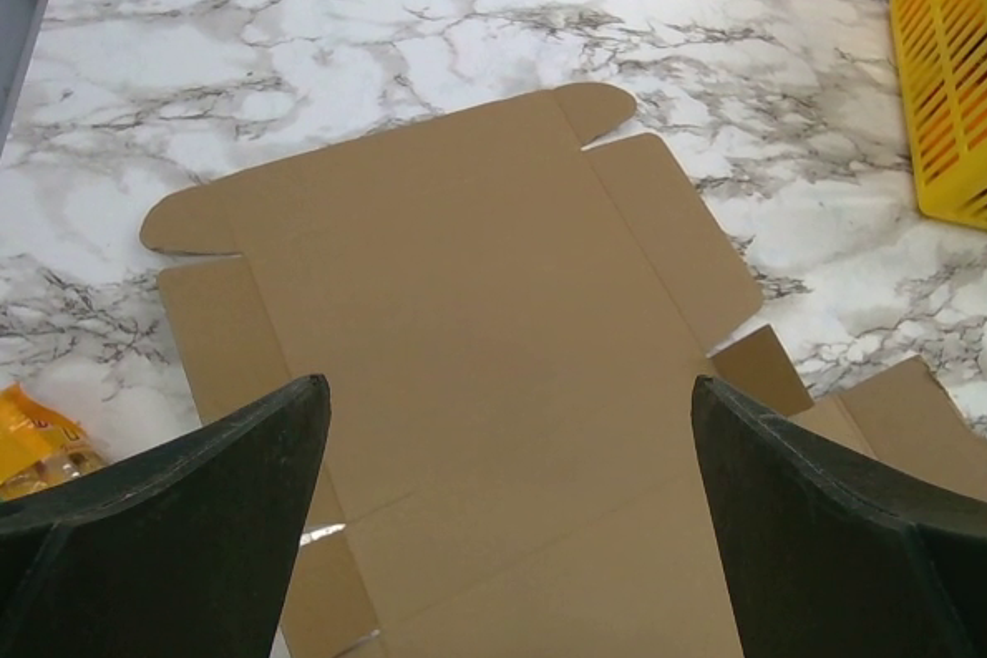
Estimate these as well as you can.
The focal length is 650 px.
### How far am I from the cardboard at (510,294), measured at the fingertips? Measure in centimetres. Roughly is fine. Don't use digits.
twenty-nine centimetres

